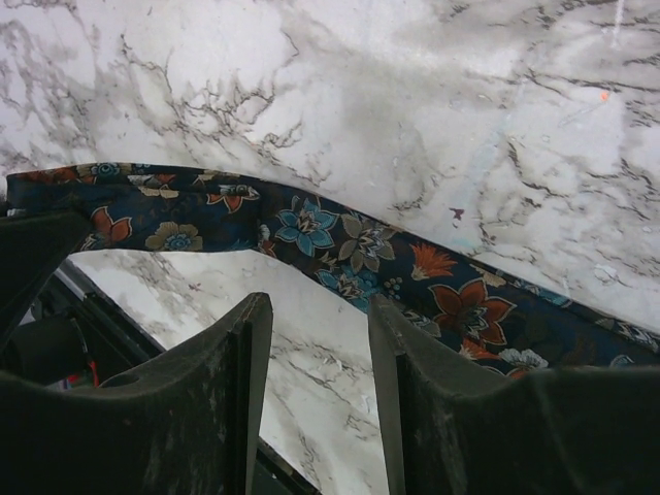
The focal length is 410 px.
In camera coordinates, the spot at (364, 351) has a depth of 22.7 centimeters.
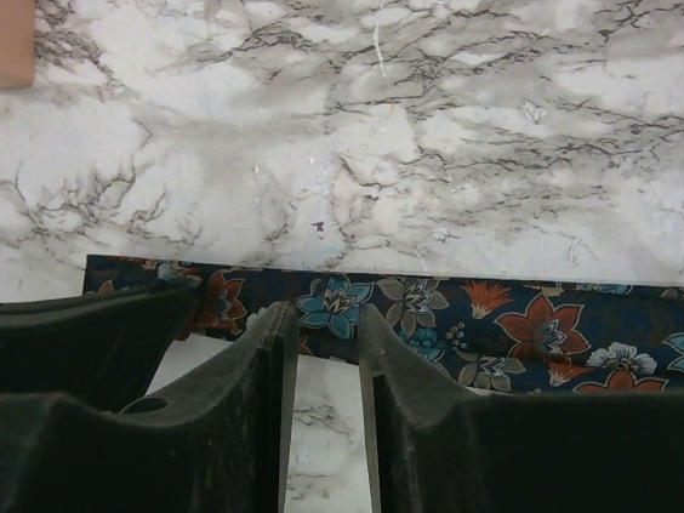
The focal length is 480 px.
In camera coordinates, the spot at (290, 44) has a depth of 24.7 centimeters.
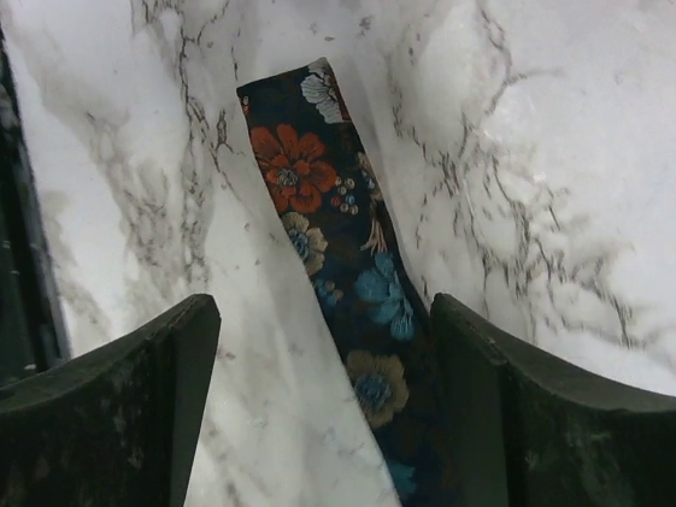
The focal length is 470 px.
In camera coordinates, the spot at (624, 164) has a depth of 14.8 centimeters.
